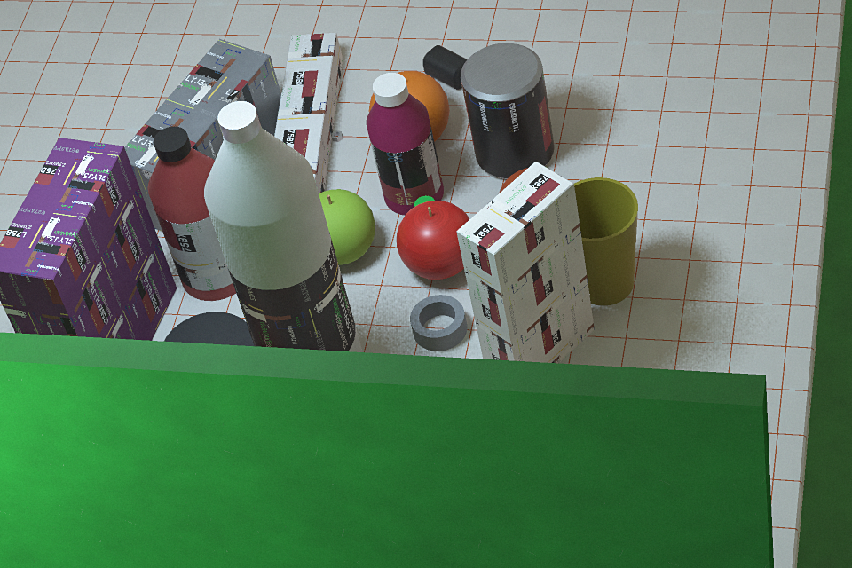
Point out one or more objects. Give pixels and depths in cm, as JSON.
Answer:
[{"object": "bottle", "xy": [402, 145], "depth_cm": 185.7}]

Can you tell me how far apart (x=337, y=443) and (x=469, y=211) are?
0.775 meters

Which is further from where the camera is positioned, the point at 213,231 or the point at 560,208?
the point at 213,231

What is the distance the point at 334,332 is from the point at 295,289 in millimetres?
76

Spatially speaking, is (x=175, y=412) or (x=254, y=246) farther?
(x=254, y=246)

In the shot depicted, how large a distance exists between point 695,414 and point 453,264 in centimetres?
76.6

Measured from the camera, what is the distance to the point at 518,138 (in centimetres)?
189.3

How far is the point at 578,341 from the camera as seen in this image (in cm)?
179.8

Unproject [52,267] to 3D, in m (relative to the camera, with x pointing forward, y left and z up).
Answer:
(1.691, 0.301, 0.013)

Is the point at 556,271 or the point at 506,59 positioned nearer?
the point at 556,271

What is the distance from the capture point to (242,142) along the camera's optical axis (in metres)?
1.599

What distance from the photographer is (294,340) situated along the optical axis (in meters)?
1.737

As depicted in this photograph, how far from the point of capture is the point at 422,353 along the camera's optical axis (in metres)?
1.822

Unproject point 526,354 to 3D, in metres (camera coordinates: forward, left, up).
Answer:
(1.744, -0.084, -0.059)

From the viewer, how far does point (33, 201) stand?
174.3 cm

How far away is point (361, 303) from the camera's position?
6.131 feet

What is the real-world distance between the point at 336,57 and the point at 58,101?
0.289 metres

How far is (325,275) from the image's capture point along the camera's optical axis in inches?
67.15
